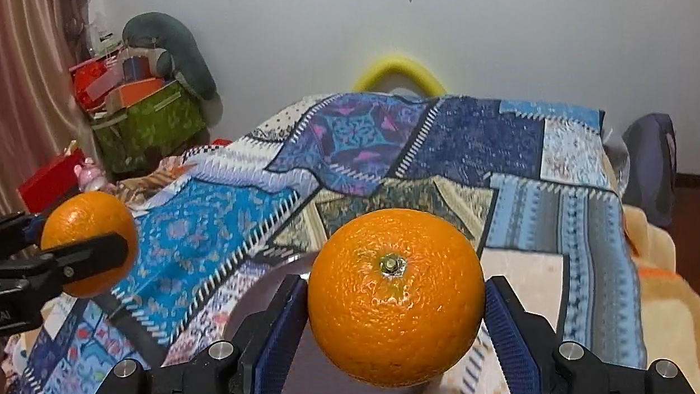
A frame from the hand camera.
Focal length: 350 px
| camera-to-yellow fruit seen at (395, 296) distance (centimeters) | 9.4 |
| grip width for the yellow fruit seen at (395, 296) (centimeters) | 5.5 |
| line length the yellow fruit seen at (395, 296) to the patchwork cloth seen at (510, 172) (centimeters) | 40.7 |
